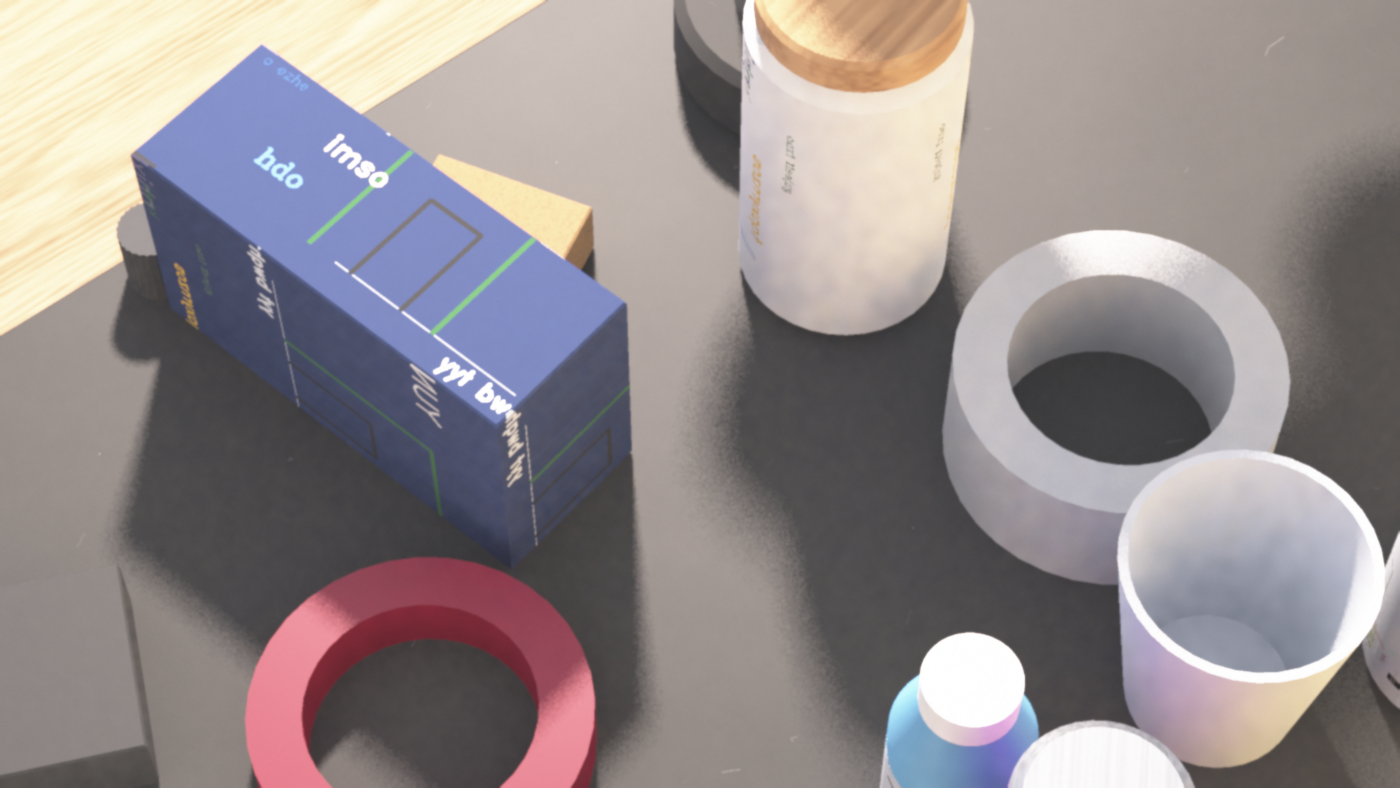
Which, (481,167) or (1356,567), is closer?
(1356,567)

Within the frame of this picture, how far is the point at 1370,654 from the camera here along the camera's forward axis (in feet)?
3.217

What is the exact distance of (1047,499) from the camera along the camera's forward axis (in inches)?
38.38

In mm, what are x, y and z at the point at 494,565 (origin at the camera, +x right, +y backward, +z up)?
(-70, -1012, -58)

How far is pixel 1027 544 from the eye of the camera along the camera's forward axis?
1.004 meters

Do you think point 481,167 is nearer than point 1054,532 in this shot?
No

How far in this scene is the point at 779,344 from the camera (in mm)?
1060

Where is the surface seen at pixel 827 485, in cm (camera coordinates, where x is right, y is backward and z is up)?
(4.4, -102.9, -3.1)

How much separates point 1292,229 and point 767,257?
199mm

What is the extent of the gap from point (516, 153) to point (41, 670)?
27.0cm

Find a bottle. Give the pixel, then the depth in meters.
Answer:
[960, 719], 0.858 meters

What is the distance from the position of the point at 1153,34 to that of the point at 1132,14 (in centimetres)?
1.2

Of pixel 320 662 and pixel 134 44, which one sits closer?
pixel 320 662

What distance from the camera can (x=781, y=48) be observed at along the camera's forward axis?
37.12 inches

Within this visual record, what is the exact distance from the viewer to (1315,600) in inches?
37.77

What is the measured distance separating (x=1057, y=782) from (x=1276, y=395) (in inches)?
8.67

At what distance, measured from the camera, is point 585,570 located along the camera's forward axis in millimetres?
1011

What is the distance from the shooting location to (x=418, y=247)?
0.969 metres
